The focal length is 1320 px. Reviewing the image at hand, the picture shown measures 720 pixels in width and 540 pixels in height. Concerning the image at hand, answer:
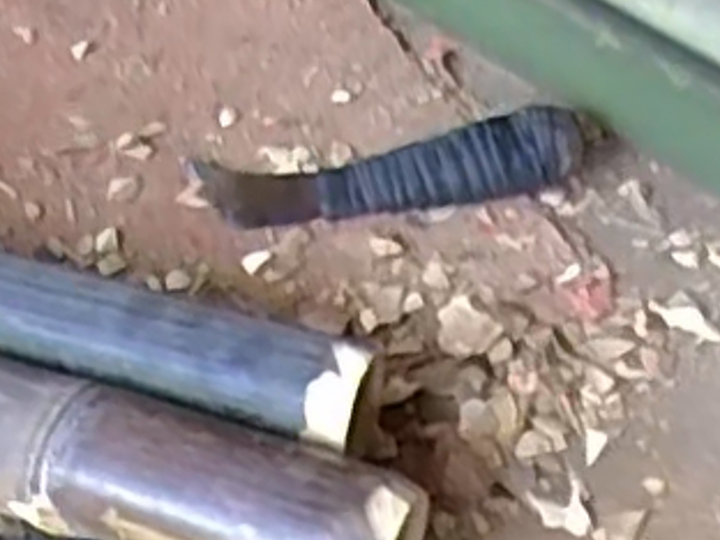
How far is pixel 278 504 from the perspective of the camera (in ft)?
1.608

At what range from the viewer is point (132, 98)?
770 millimetres

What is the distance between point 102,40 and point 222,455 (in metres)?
0.399

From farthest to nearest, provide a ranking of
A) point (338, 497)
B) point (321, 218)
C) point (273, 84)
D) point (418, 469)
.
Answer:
point (273, 84) > point (321, 218) > point (418, 469) > point (338, 497)

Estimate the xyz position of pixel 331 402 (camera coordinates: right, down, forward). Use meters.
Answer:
(-0.012, 0.053, 0.530)

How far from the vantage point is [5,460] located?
1.712 ft

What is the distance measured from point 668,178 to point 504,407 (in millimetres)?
177

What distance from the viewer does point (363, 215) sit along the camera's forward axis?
0.677 meters

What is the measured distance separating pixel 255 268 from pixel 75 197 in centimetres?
11.6

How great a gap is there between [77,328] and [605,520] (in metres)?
0.238

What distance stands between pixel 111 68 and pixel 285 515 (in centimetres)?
39.3

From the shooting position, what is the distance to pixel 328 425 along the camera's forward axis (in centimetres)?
52.9

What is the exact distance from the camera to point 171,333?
0.552 meters

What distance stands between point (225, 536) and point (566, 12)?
1.194ft

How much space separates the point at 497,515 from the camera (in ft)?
1.864

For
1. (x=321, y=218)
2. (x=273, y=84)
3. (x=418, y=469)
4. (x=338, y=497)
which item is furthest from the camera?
(x=273, y=84)

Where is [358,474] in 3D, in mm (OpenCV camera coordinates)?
(-1, 77, 501)

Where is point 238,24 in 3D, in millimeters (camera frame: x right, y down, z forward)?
(-74, -150, 802)

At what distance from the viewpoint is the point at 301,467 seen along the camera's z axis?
0.501m

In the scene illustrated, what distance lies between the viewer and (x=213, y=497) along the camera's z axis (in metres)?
0.494

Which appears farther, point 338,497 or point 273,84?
point 273,84

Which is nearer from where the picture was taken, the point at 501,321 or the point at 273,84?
the point at 501,321
